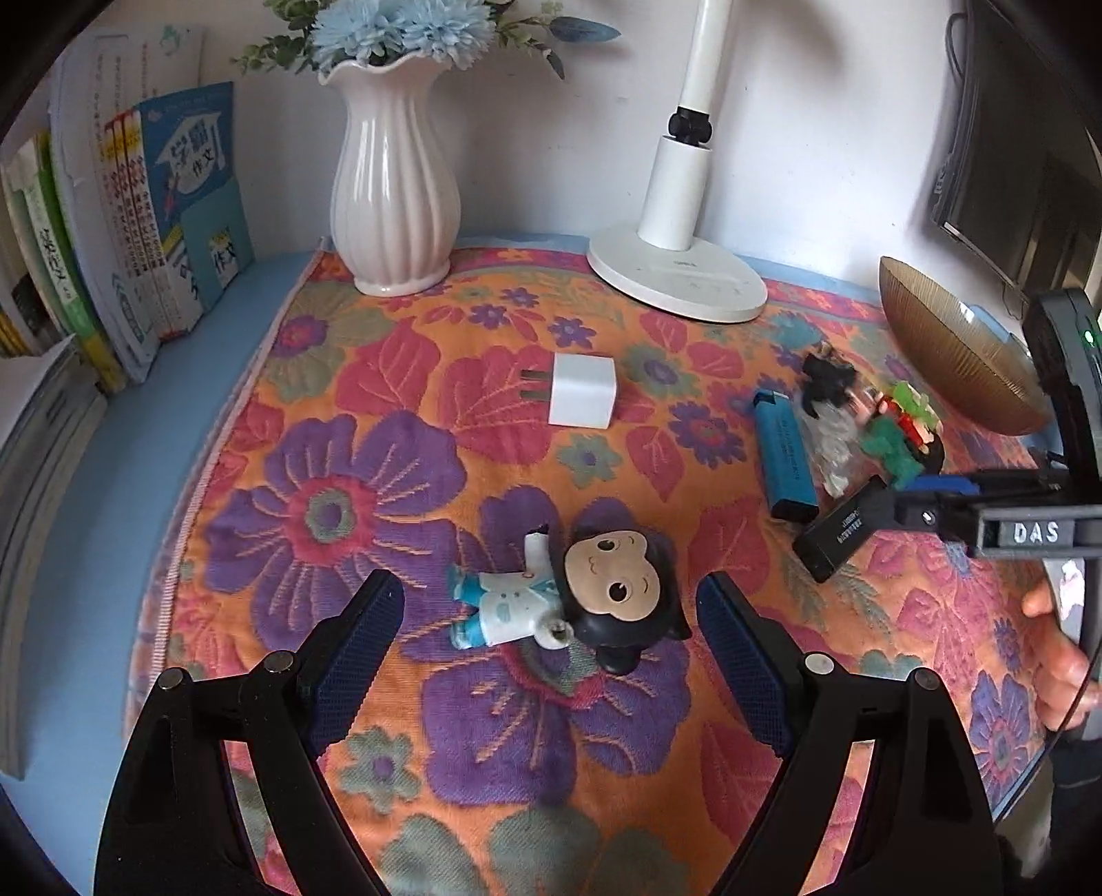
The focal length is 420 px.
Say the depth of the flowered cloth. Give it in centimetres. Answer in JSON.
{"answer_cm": 18}
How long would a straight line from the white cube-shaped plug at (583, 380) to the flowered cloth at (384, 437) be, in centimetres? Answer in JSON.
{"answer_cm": 9}
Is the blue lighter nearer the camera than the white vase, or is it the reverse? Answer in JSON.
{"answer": "blue lighter"}
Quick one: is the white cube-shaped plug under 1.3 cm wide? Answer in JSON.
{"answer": false}
